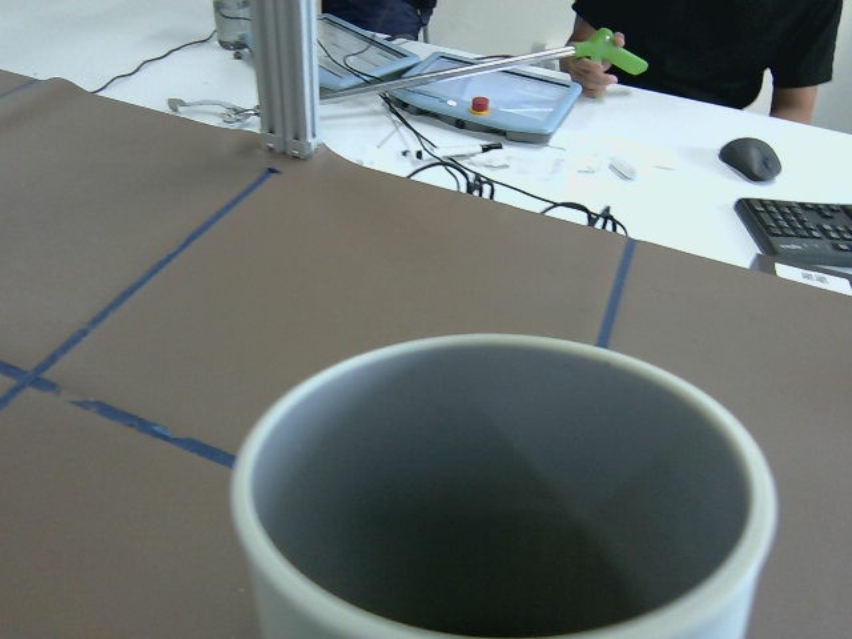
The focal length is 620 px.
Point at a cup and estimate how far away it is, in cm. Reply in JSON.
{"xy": [457, 485], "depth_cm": 15.6}
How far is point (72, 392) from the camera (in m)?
0.455
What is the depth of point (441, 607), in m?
0.169
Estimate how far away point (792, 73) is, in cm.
127.2
